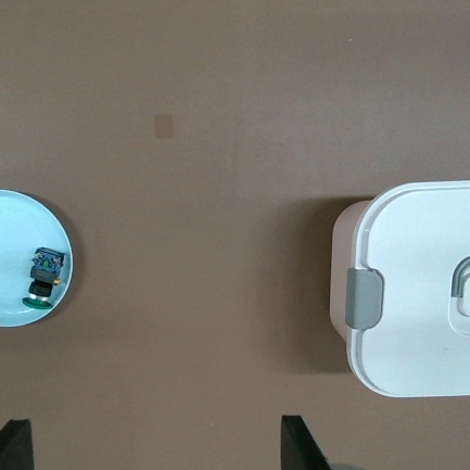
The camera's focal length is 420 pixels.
<question>Robot, how far are your fingertips from the box, in m? (Use "NOT_FOUND" if it's out of view.)</question>
<answer>About 0.406 meters.</answer>
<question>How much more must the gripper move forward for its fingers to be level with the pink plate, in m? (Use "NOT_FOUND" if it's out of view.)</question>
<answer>NOT_FOUND</answer>
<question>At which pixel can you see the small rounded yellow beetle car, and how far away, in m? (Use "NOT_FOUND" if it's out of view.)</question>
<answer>NOT_FOUND</answer>
